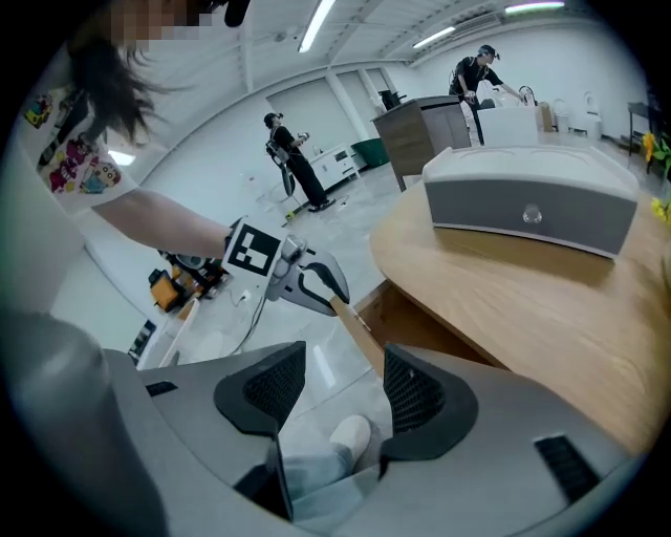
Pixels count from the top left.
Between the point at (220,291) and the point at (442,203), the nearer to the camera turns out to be the point at (442,203).
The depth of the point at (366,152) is 303.5 cm.
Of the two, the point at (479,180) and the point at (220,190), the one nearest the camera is the point at (479,180).
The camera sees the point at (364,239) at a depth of 119.4 cm.
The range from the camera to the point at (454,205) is 16.3 cm.
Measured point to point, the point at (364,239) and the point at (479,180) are 107.9 cm apart.
